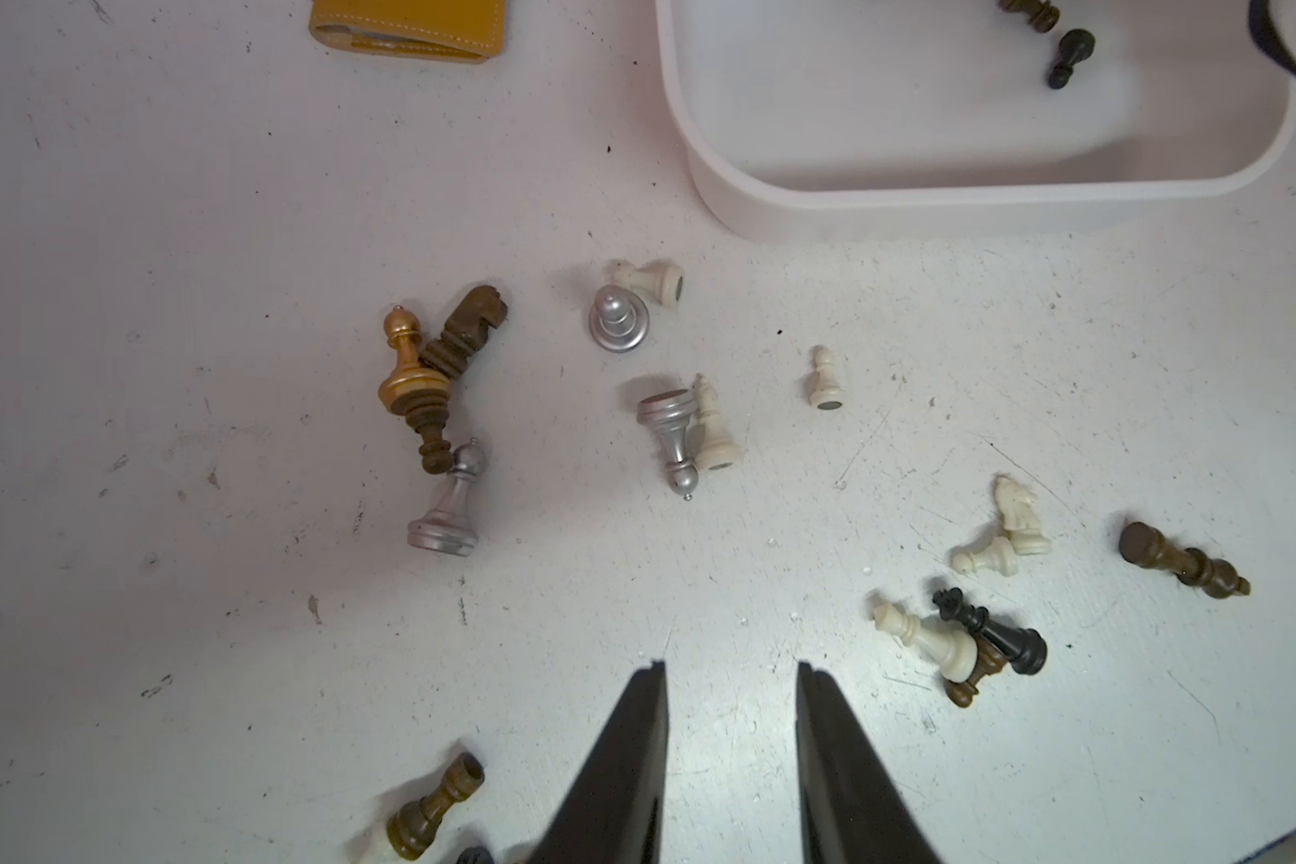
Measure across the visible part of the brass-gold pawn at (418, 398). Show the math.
Actual span ≈ 5.9 cm
Edges: (384, 332), (451, 462)
Apparent span = √((451 − 384)² + (462 − 332)²) = 146 px
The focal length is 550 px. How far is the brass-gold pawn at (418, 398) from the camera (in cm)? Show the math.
Depth = focal length × actual span / apparent span = 550 × 5.9 / 146 = 22.2 cm
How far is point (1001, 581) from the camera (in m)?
0.241
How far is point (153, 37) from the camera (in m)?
0.234
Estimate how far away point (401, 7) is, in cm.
22.9
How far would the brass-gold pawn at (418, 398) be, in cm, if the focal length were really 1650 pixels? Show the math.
Depth = focal length × actual span / apparent span = 1650 × 5.9 / 146 = 66.7 cm
